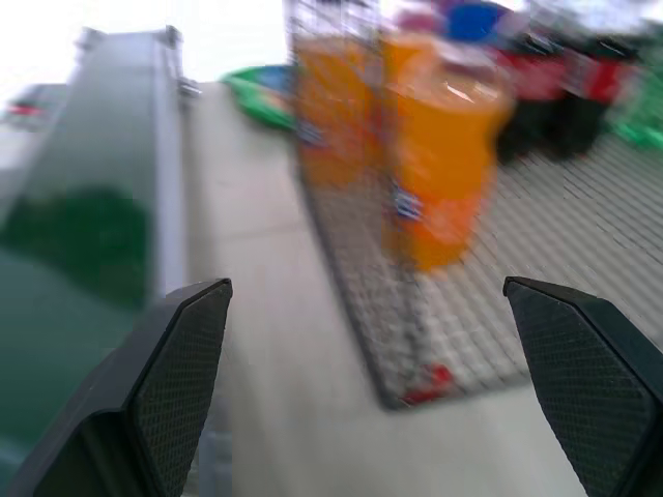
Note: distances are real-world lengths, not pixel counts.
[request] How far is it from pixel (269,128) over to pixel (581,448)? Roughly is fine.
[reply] 45 cm.
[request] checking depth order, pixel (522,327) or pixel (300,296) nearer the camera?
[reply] Pixel (522,327).
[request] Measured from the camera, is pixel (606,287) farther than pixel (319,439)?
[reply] Yes.
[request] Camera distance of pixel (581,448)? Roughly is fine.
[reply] 7 cm.
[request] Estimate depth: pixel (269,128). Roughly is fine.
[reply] 47 cm.
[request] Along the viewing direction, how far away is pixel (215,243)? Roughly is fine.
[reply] 32 cm.
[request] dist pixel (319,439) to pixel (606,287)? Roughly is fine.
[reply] 22 cm.
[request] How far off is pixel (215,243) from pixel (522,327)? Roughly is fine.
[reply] 26 cm.
